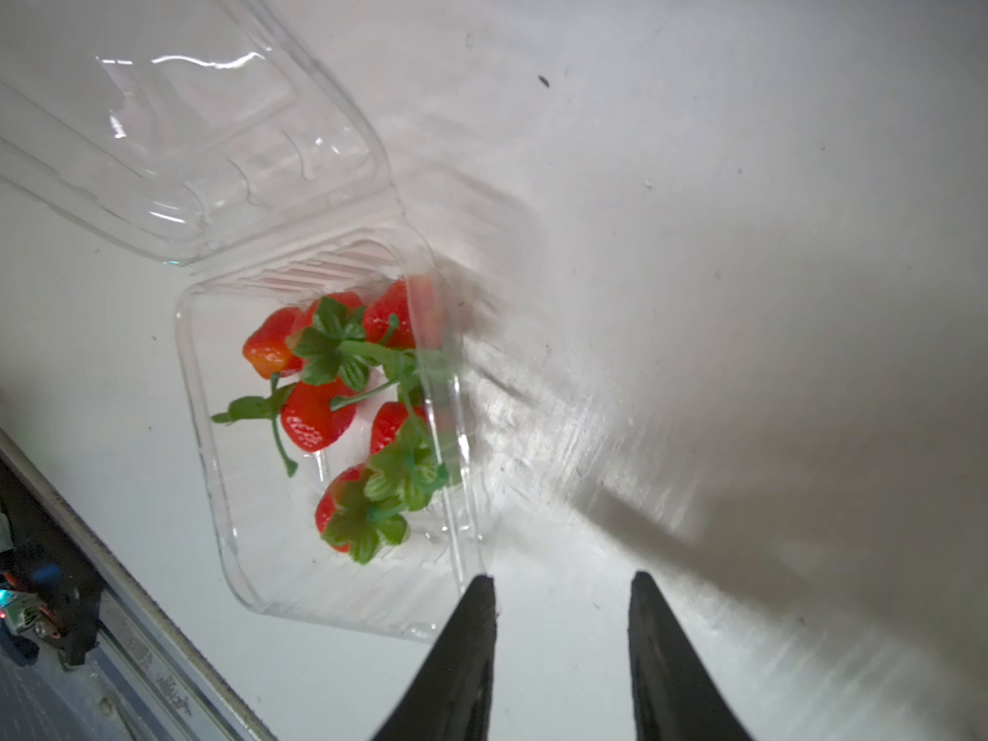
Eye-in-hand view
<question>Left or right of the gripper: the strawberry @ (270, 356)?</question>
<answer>Left</answer>
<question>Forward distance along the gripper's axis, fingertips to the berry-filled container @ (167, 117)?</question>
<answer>11.7 centimetres</answer>
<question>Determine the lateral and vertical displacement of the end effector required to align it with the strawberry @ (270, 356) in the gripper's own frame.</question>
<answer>9.4 centimetres to the left, 2.9 centimetres up</answer>
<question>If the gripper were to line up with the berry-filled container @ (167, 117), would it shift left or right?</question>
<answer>Left</answer>
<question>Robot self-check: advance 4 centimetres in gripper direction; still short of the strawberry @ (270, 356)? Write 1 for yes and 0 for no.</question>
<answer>1</answer>
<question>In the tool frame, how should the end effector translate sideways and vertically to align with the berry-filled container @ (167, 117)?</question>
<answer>14.5 centimetres to the left, 9.7 centimetres up</answer>
